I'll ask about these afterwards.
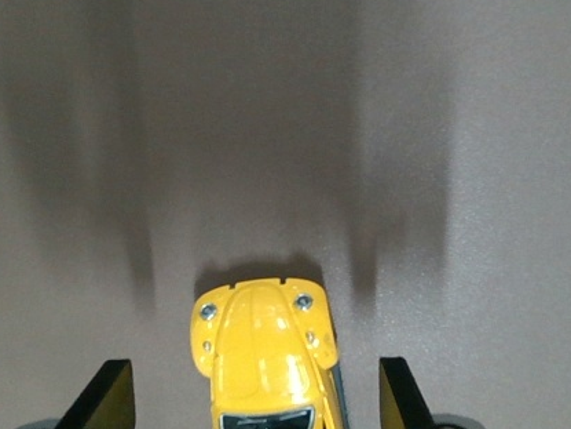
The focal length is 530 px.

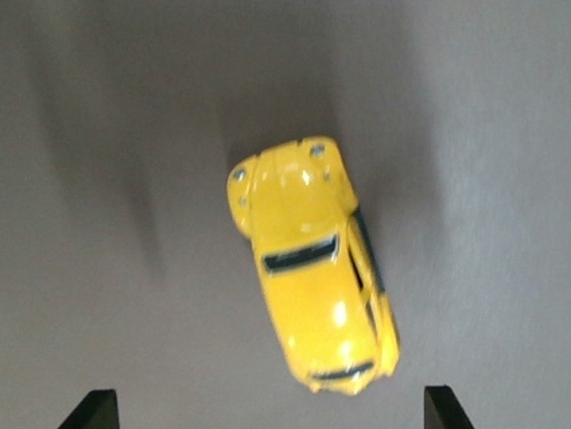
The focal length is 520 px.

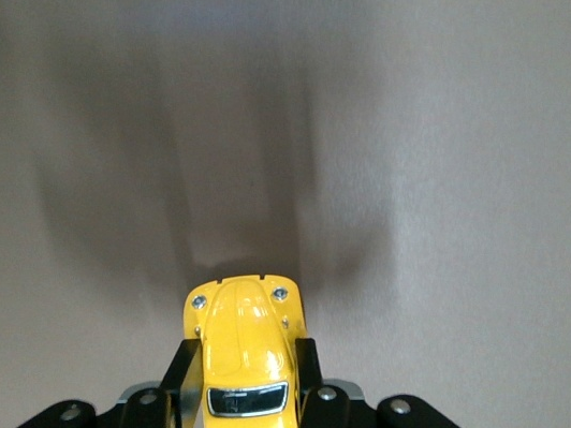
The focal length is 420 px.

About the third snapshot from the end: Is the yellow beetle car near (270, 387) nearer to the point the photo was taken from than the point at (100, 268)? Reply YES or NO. YES.
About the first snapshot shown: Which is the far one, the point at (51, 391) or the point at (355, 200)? That would be the point at (51, 391).
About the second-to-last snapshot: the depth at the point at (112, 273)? Close to 9.2 inches.
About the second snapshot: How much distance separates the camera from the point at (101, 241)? Roughly 9.1 inches from the viewpoint.
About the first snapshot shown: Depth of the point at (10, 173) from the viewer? Its depth is about 7.2 inches.
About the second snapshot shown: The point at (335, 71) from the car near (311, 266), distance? Best guess: 3.0 inches.
